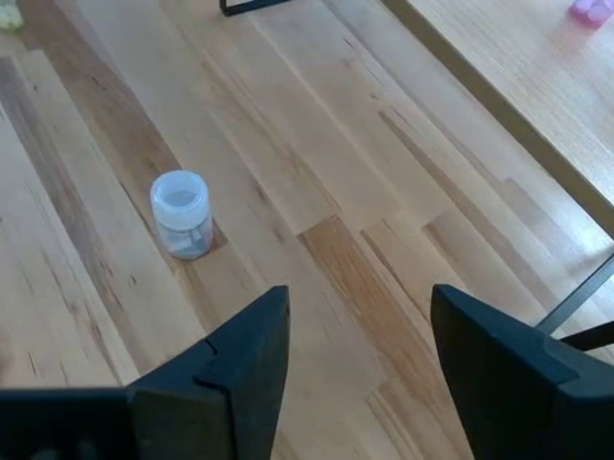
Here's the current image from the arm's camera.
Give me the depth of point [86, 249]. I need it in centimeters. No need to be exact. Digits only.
28
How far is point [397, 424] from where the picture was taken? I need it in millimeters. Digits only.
259
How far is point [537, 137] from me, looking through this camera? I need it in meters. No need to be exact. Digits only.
0.19
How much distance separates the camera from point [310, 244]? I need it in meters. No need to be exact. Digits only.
0.30
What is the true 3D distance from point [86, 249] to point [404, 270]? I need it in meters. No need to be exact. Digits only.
0.22
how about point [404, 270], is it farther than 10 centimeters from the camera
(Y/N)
Y
